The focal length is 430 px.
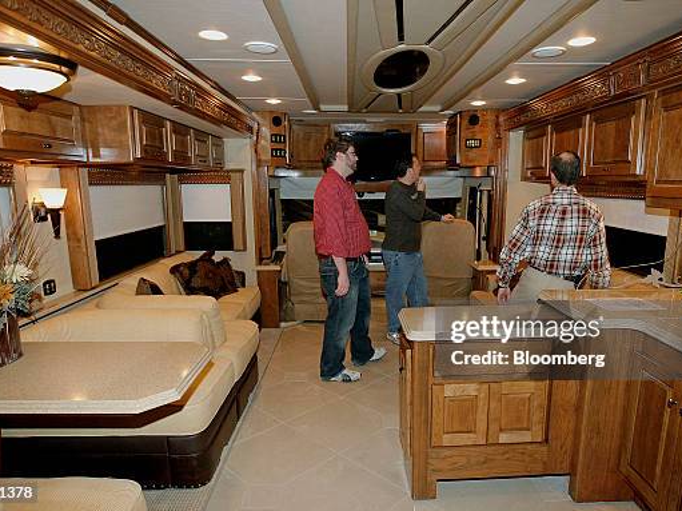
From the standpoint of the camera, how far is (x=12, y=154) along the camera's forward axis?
189 cm

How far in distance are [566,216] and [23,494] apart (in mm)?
2454

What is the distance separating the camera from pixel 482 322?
1791 mm

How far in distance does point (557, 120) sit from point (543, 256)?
4.95 feet

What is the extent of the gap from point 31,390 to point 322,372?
1.93m

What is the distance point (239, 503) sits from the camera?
6.49 feet

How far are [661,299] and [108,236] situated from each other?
3504mm

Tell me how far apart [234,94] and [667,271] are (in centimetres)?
334

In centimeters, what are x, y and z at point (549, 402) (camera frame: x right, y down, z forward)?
(94, 66, 188)

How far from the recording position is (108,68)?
179cm

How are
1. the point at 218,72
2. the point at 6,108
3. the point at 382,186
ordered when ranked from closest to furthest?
the point at 6,108, the point at 218,72, the point at 382,186

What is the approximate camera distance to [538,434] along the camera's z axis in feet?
6.28

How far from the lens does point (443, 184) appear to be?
522 centimetres

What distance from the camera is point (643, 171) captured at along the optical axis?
2288mm

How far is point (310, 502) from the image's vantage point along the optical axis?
1968mm

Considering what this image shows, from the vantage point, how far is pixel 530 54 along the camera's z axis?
2.31 meters

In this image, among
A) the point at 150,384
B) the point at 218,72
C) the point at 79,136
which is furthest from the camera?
the point at 218,72

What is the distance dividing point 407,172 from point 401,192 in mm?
171

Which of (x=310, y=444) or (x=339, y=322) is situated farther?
(x=339, y=322)

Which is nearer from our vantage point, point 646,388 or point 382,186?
point 646,388

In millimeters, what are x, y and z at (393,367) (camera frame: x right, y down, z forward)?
(412, 880, 3321)

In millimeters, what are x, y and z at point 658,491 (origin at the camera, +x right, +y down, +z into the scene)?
(1236, 919, 1595)

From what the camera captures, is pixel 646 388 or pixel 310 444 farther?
pixel 310 444
